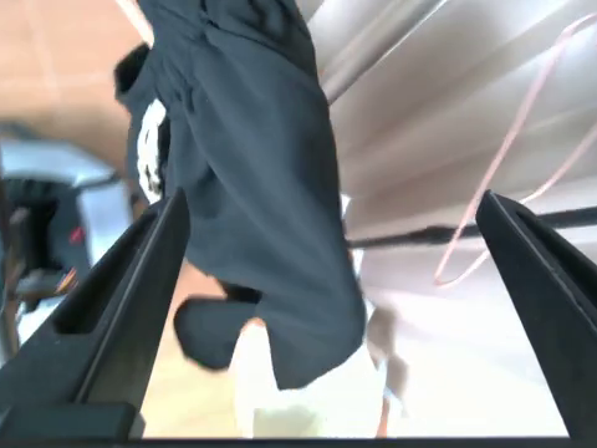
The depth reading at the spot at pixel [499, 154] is 79.8 cm.
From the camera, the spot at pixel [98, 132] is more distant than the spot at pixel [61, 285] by 24.4 cm.
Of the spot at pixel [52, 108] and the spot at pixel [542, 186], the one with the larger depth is the spot at pixel [52, 108].
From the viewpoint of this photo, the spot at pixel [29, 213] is 93.3 cm away.
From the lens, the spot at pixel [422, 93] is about 97.7 cm away.
